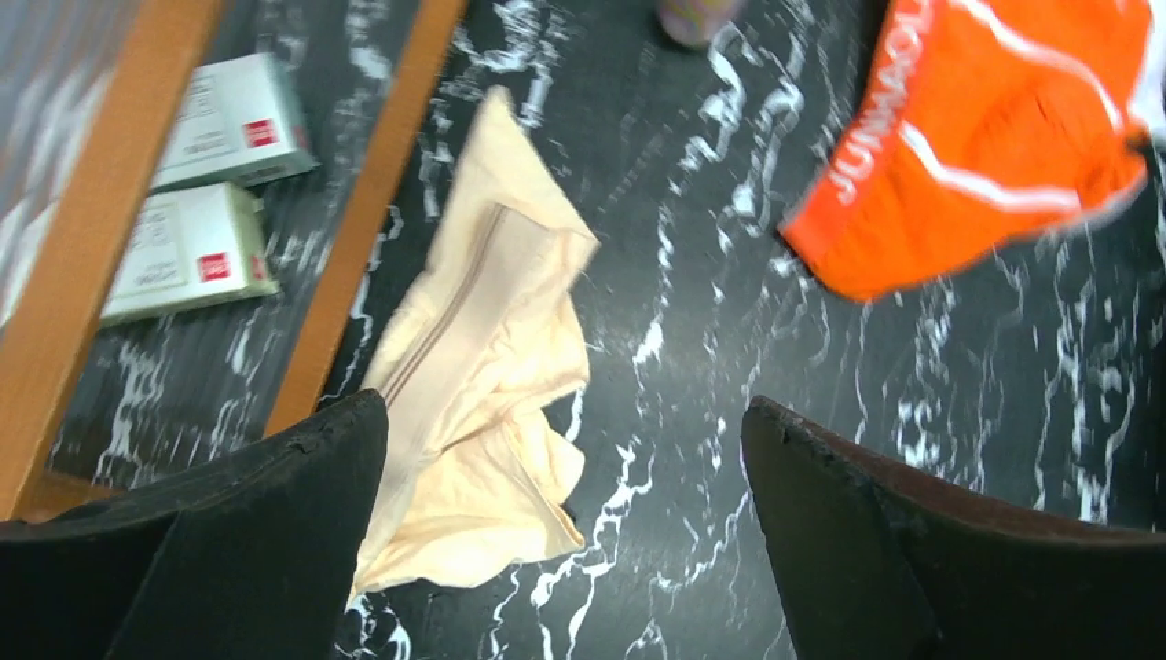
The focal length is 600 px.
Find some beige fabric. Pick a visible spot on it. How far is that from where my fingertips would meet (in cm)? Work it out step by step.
Where the fingertips would meet: pixel (562, 406), depth ≈ 14.9 cm
Beige fabric: pixel (479, 358), depth ≈ 33.5 cm
Forward = object depth − fingertip depth = 33.5 − 14.9 = 18.6 cm
Right of the fingertips ≈ -5.0 cm
Down from the fingertips ≈ -0.5 cm
Distance = √(forward² + right² + down²) = √(18.6² + (-5.0)² + (-0.5)²) = 19.3 cm
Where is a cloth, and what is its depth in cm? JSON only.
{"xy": [985, 157], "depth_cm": 37.3}
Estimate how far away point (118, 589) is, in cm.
6.1
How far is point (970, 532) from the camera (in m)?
0.066
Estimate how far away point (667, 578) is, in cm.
36.3
